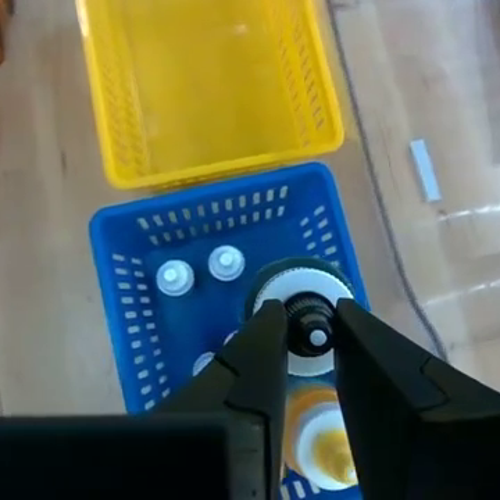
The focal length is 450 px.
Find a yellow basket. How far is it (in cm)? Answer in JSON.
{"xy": [217, 106], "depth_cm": 27.1}
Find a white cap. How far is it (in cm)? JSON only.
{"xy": [227, 257], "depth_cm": 21.5}
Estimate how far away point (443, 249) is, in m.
0.273
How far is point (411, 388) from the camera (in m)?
0.066
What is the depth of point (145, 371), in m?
0.205
